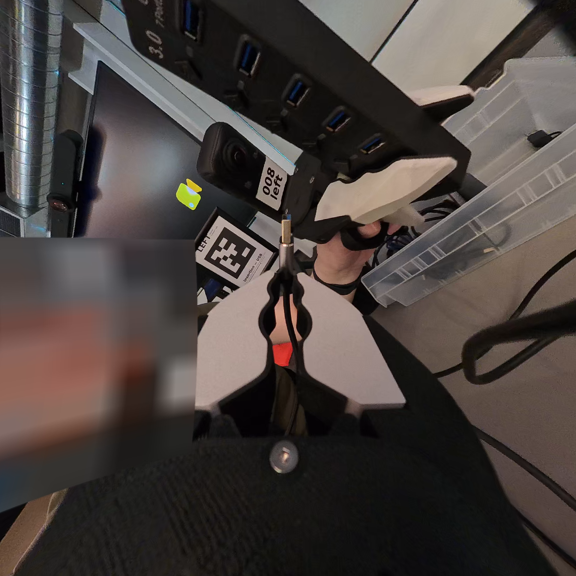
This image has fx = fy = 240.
What's the depth of the spot at (133, 73) in this frame in centimeters? Roughly is fine. Write numbers in words.
Two hundred centimetres

Which of these is closer to the viewer: the marker card at (232, 252) or the spot at (321, 37)?
The spot at (321, 37)

camera to the silver USB plug at (285, 236) distance pls
Answer in centimeters. Roughly is fine. Write numbers in words.
Thirteen centimetres

Let me know the depth of the spot at (228, 378). Answer in centimeters. Roughly is fine. Write numbers in words.
Seven centimetres

